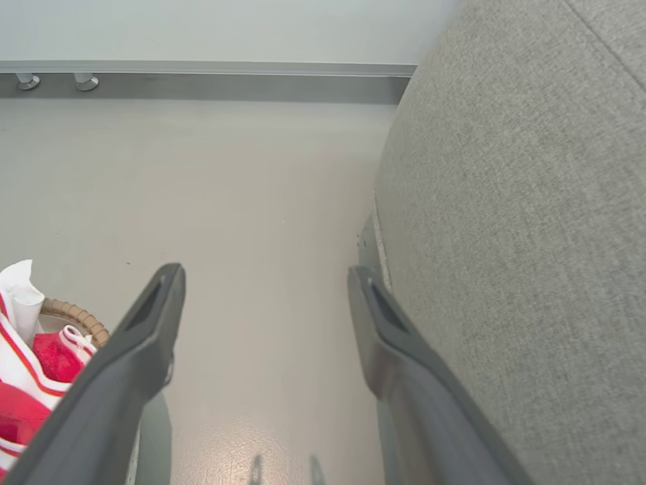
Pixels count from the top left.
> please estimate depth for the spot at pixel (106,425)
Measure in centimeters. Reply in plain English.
The spot at pixel (106,425) has a depth from the camera of 6.0 centimeters.
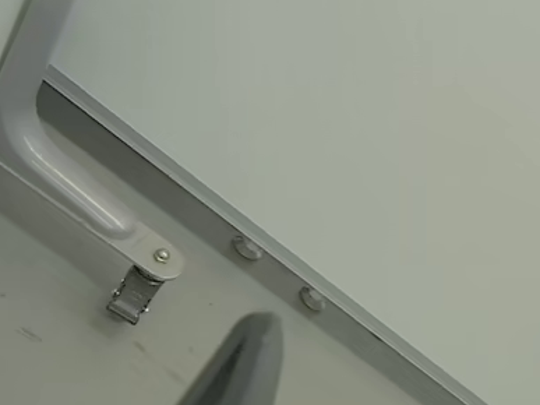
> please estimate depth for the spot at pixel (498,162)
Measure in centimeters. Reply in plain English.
The spot at pixel (498,162) has a depth from the camera of 62.4 centimeters.
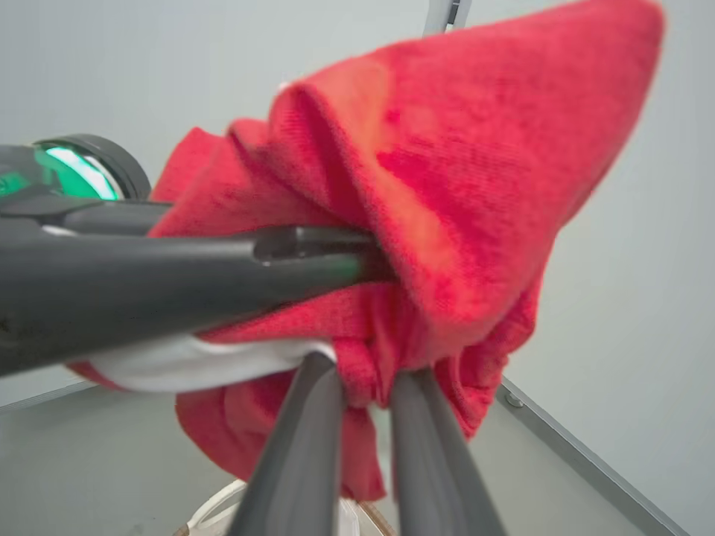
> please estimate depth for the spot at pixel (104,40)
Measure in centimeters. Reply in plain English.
The spot at pixel (104,40) has a depth from the camera of 35.4 centimeters.
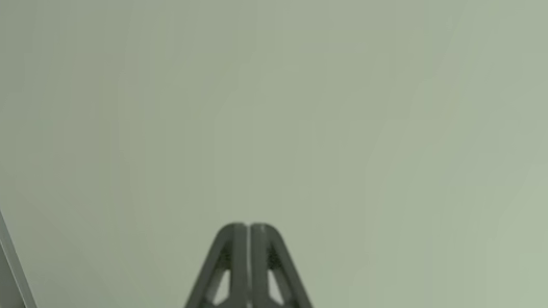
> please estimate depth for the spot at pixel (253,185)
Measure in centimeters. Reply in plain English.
The spot at pixel (253,185) has a depth from the camera of 67.5 centimeters.
